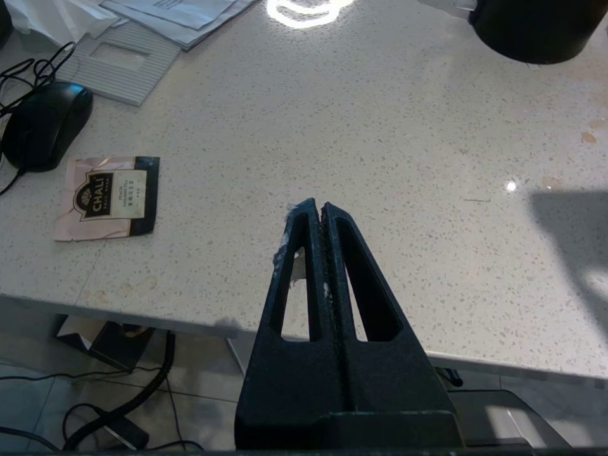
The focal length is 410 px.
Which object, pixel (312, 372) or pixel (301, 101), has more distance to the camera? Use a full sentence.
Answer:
Of pixel (312, 372) and pixel (301, 101), the one farther from the camera is pixel (301, 101).
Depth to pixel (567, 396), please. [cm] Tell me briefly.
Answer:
By my estimate, pixel (567, 396) is 109.1 cm from the camera.
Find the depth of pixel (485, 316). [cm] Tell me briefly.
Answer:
Along the camera's viewing axis, pixel (485, 316) is 34.5 cm out.
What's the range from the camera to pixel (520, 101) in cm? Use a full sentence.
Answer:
The distance between the camera and pixel (520, 101) comes out to 46.7 cm.
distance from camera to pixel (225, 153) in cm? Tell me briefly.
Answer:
Pixel (225, 153) is at a depth of 41.4 cm.
